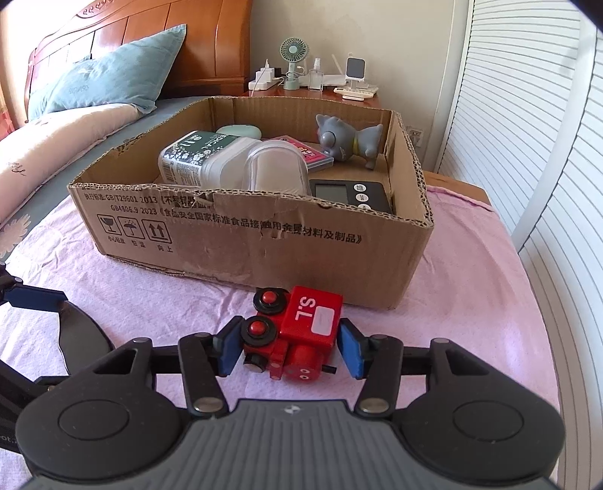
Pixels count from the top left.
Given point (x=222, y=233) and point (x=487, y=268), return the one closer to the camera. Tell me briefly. Point (x=222, y=233) is closer to the camera.
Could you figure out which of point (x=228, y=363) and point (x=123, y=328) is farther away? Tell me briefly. I think point (x=123, y=328).
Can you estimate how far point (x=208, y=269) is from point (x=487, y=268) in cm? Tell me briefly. Close to 23.7 cm.
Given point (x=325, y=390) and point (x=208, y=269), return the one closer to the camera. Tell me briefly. point (x=325, y=390)
